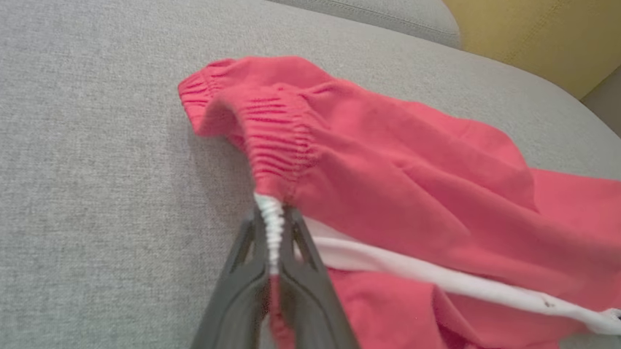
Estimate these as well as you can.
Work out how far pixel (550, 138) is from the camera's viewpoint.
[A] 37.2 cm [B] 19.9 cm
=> A
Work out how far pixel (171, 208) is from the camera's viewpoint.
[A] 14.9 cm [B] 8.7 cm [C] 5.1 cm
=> A
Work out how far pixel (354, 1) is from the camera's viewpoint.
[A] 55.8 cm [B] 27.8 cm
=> A
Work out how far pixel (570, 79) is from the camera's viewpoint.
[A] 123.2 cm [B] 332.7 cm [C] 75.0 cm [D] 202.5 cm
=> C
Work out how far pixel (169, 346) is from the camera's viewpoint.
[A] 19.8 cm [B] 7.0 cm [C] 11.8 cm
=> C
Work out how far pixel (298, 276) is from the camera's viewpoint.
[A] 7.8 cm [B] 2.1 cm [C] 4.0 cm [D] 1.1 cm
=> A
